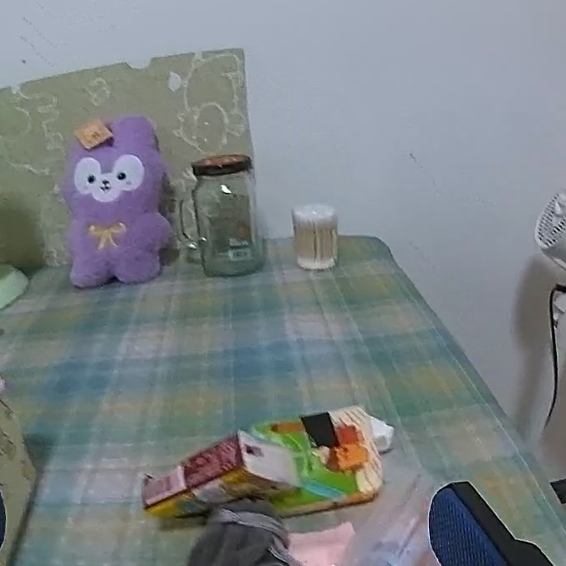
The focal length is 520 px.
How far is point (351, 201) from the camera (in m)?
0.703
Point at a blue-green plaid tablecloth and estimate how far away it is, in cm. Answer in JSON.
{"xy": [221, 341], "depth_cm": 49.3}
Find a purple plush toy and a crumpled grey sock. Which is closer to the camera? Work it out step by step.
Purple plush toy: pixel (116, 207), depth ≈ 61.5 cm
Crumpled grey sock: pixel (242, 558), depth ≈ 23.7 cm
Comparison: 23.7 < 61.5
Closer: crumpled grey sock
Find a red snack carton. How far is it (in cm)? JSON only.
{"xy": [200, 475], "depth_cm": 25.2}
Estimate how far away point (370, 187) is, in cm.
69.1
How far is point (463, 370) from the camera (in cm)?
40.2
